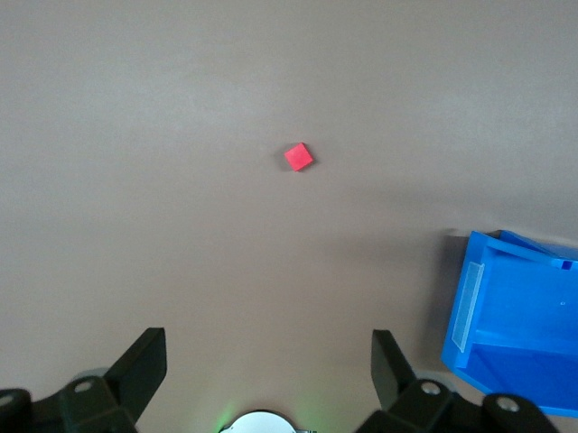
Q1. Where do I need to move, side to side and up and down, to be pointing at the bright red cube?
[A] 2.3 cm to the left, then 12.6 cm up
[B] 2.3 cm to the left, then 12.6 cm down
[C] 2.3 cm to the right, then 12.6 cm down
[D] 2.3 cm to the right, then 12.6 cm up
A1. [D] 2.3 cm to the right, then 12.6 cm up

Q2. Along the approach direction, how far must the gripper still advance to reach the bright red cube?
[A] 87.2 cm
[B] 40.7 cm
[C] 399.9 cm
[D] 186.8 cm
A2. [B] 40.7 cm

